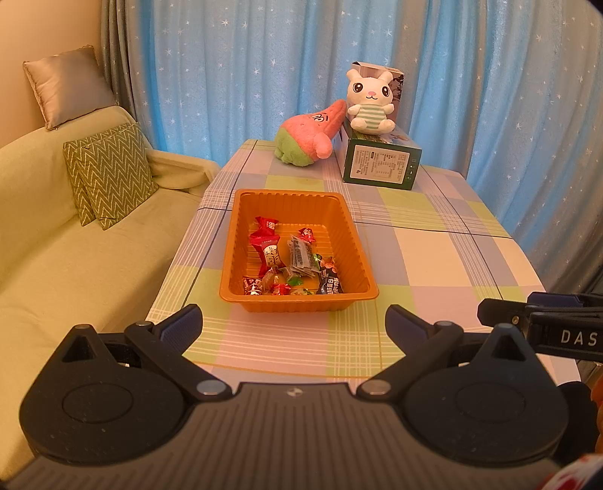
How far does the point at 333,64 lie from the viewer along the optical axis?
34.53 inches

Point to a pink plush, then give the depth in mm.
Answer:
[309, 138], 723 mm

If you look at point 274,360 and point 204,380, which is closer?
point 204,380

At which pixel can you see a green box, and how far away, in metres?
[381, 166], 0.700 metres

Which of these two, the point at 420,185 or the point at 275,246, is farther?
the point at 420,185

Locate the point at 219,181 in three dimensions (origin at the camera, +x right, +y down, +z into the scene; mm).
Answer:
(-190, -145, 687)

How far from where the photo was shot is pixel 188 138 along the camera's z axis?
1304 mm

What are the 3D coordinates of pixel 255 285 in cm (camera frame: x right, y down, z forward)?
(-5.9, 7.1, 42.0)

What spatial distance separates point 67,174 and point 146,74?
0.627 meters

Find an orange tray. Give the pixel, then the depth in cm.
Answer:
(351, 222), 49.2 cm

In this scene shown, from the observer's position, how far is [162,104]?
1200mm

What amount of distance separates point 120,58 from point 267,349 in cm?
156.0

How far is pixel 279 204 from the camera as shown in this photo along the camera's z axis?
552 millimetres

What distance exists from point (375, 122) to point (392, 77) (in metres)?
0.162

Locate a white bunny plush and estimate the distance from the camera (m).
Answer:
(371, 100), 0.636 m

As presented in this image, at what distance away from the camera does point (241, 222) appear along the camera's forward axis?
0.496 meters

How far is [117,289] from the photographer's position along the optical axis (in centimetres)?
79.5

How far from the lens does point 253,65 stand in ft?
3.123

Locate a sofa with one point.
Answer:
[75,264]

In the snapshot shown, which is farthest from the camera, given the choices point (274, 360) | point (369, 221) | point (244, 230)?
point (369, 221)

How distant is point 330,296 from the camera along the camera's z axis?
359 mm

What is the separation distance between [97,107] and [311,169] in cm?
112.5
